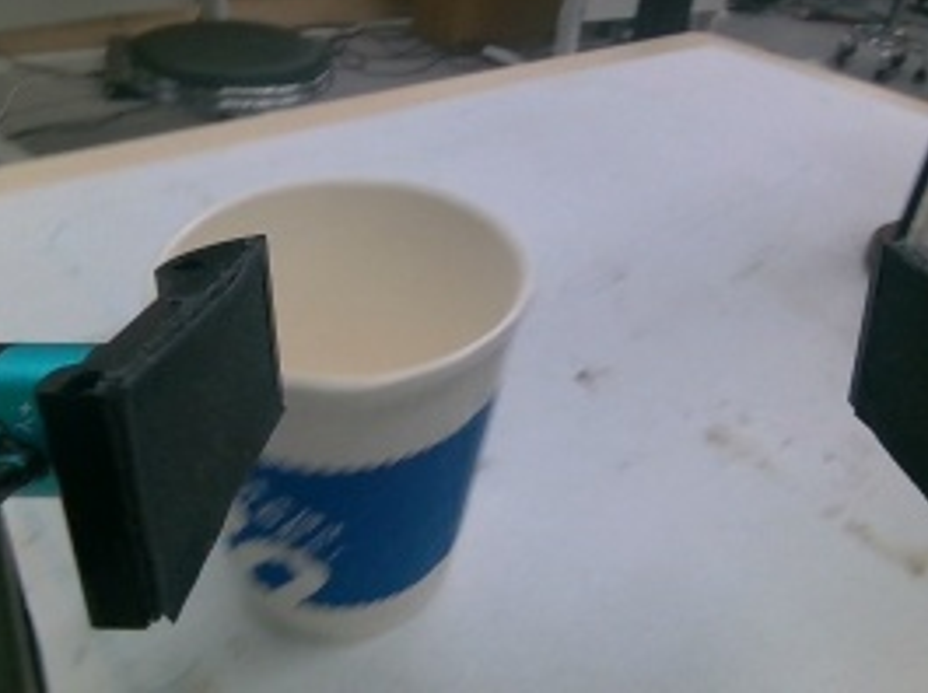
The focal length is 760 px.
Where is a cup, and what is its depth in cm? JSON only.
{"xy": [397, 264], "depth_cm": 19.1}
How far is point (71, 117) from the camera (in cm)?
182.2
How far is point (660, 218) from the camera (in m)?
0.401
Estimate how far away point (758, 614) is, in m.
0.205
